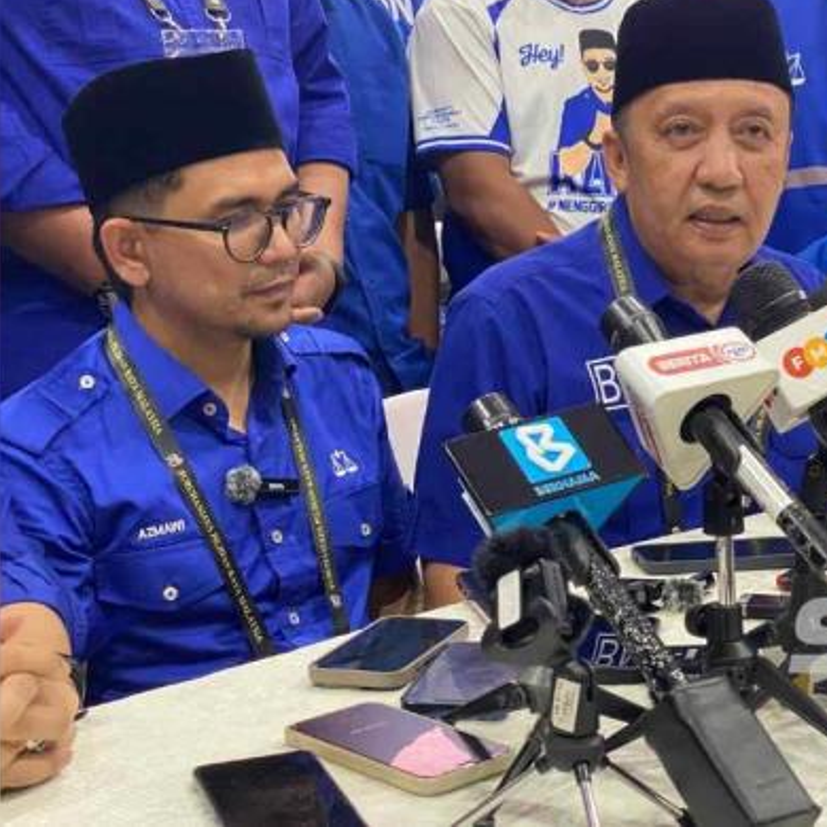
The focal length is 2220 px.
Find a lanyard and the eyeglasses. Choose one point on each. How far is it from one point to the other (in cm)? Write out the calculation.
Lanyard: at (204, 514), depth ≈ 192.9 cm
Eyeglasses: at (259, 225), depth ≈ 206.6 cm
Gap in the image plane ≈ 26.3 cm
Depth gap = 206.6 - 192.9 = 13.7 cm
Total distance = sqrt(gap in the image plane^2 + depth gap^2) = sqrt(26.3^2 + 13.7^2) = 29.7 cm
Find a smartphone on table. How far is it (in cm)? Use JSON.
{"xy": [399, 747], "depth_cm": 148.7}
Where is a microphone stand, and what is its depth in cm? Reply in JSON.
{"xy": [736, 641], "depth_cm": 144.3}
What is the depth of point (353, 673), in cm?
164.7
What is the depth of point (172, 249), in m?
2.058
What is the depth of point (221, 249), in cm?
205.0
